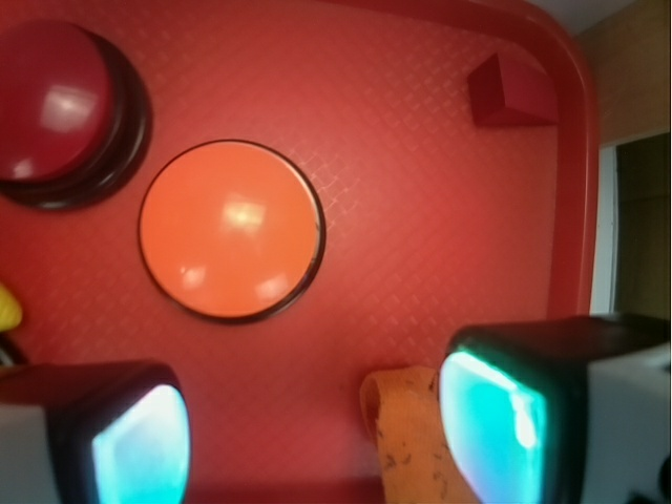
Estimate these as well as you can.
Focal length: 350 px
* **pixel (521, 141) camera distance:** 20.5 centimeters
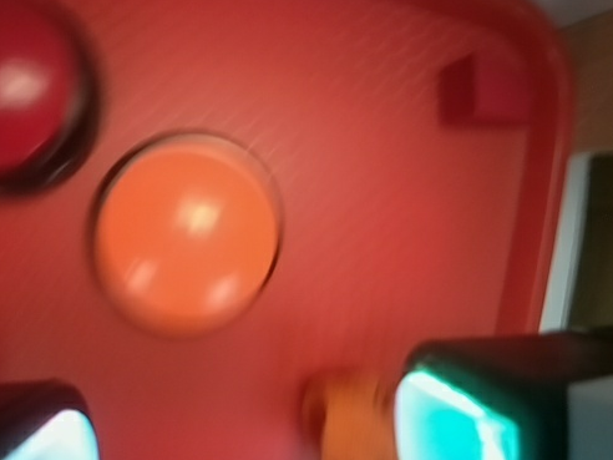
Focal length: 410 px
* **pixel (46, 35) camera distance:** 13.8 centimeters
